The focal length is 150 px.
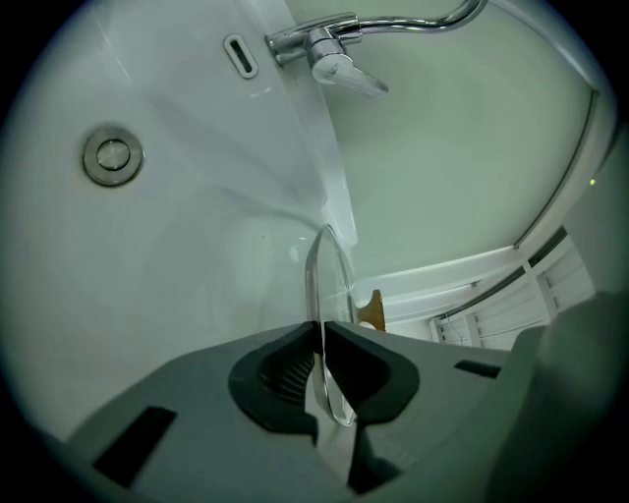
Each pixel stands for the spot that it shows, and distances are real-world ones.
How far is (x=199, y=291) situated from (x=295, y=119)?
262mm

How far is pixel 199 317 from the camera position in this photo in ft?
0.46

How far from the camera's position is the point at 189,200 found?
0.458ft

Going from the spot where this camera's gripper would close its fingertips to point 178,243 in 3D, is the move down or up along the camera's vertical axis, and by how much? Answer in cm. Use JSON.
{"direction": "up", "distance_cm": 6.1}

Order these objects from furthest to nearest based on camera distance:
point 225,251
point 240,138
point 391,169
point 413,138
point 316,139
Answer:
point 391,169, point 413,138, point 316,139, point 225,251, point 240,138

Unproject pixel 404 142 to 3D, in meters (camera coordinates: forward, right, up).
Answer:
(0.359, 0.274, 0.332)

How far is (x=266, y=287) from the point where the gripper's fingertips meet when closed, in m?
0.17

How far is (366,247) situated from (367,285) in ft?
1.84

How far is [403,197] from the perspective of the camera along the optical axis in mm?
537

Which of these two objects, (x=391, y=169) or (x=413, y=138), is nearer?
(x=413, y=138)

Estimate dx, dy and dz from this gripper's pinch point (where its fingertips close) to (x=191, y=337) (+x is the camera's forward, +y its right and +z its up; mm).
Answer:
(15, -149, -46)

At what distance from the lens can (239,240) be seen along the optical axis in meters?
0.21

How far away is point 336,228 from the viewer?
0.43 metres

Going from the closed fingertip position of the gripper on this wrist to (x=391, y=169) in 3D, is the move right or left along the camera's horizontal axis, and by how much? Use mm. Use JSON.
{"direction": "right", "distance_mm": 251}

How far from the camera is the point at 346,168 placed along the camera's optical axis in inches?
17.33

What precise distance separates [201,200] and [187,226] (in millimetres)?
38

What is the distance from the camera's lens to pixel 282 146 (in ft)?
0.60

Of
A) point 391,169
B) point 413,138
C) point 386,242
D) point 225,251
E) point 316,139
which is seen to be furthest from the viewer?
point 386,242

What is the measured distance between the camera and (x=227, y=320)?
174 millimetres

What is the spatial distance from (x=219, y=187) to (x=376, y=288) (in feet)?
4.22

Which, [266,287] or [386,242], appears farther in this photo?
[386,242]

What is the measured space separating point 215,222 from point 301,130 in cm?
18.8

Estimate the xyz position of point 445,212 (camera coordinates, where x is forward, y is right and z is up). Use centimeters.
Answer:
(59.7, 65.7, 19.0)

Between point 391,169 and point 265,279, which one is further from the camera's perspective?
point 391,169

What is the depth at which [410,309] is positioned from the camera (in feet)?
4.60

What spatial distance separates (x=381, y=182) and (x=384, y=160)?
8.3 centimetres

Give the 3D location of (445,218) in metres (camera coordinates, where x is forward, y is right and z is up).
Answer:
(0.631, 0.689, 0.168)
